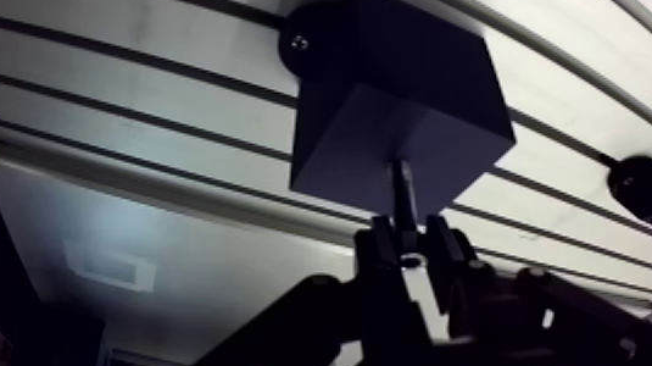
Pick the farther one: the surface at [451, 37] or the surface at [154, 78]. Answer: The surface at [154, 78]
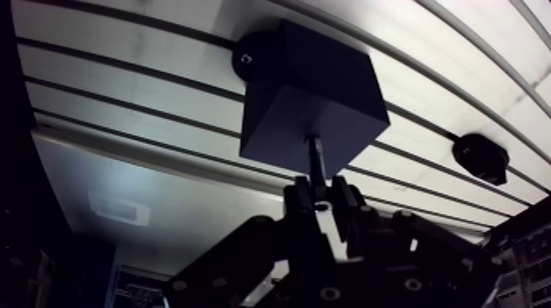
Pick the farther one: the dark cube-shaped block seen at [311, 89] or the surface at [364, 142]. Answer: The surface at [364, 142]
